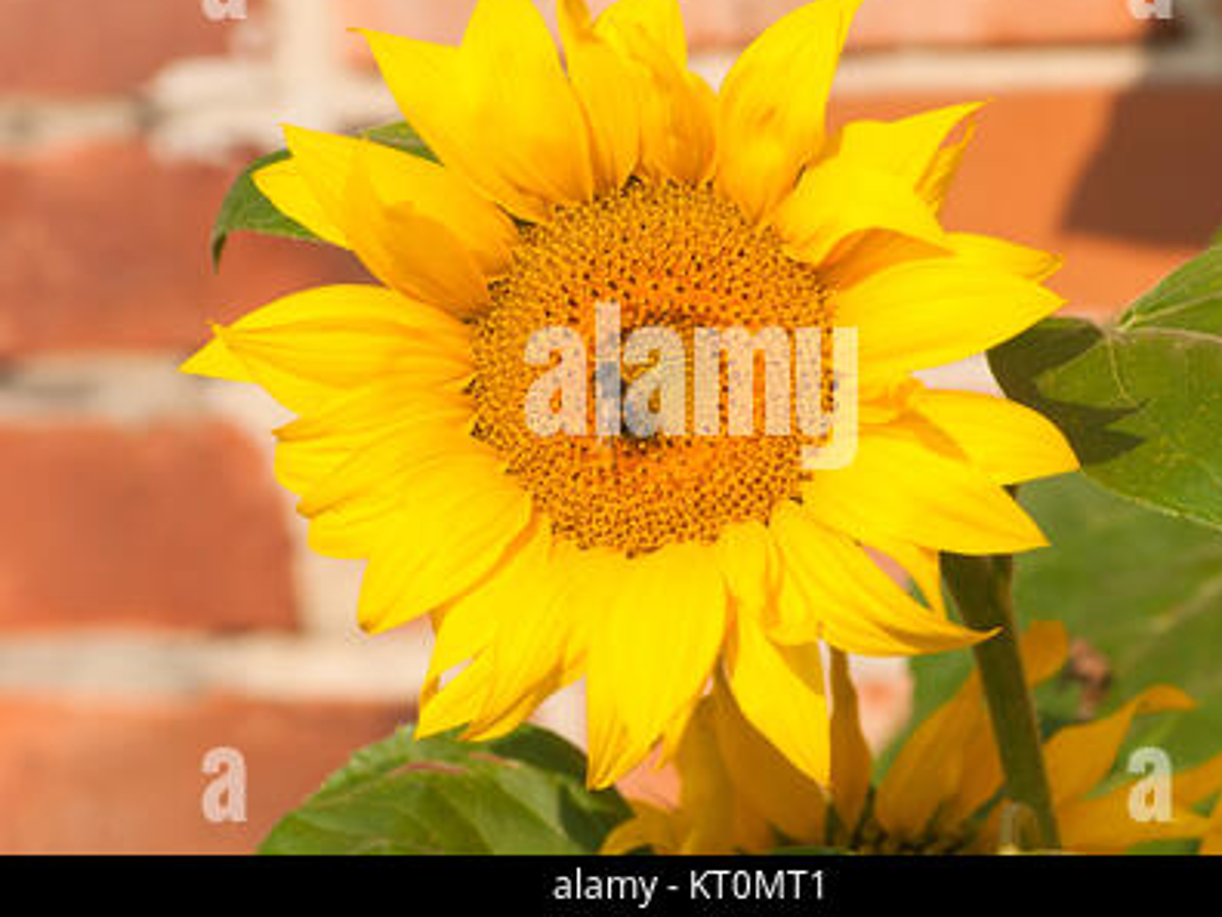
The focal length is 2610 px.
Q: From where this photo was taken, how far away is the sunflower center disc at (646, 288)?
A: 50.1 cm
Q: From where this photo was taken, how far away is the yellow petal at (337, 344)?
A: 48.6 cm
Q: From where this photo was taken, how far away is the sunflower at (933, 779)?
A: 57.3 cm
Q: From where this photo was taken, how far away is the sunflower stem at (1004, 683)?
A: 50.6 cm
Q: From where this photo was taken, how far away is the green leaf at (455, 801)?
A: 55.4 cm
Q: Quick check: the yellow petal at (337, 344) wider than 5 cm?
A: No
